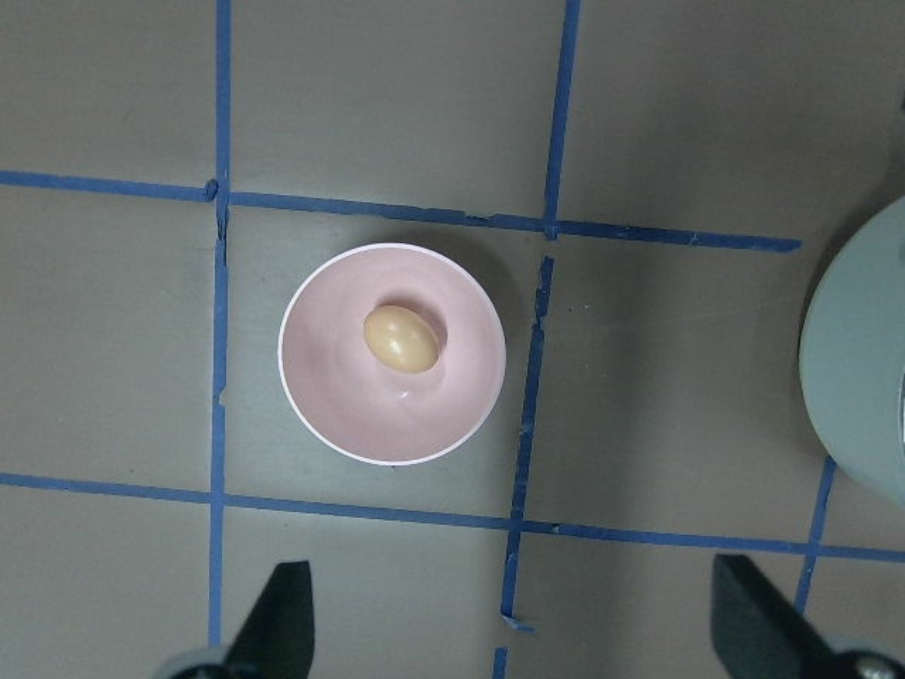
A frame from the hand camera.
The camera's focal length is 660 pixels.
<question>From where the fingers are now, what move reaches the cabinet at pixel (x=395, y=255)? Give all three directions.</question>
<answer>I can't answer that: there isn't a cabinet in the photo.</answer>
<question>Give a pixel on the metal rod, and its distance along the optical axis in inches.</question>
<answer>I don't see the metal rod anywhere in the frame.</answer>
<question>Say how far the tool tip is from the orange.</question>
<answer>No orange in view, so I can't say.</answer>
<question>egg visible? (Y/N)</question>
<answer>Y.</answer>
